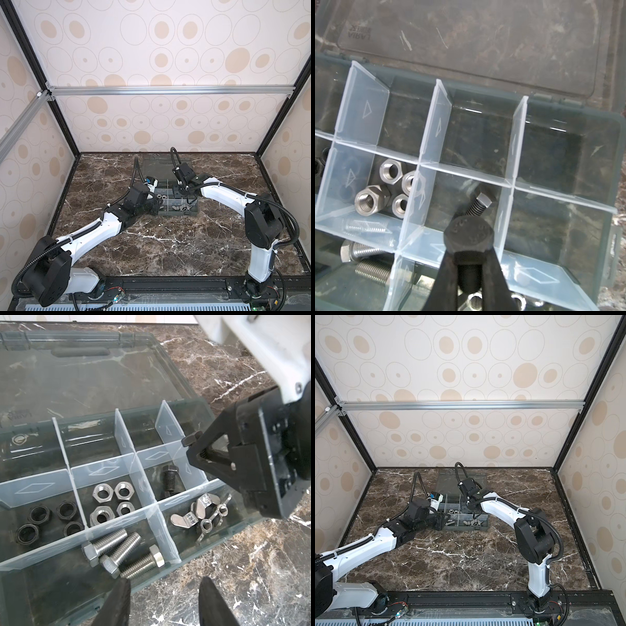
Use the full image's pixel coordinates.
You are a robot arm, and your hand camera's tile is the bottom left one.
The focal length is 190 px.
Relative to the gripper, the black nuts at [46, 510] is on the left.
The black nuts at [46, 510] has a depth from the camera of 8.3in.
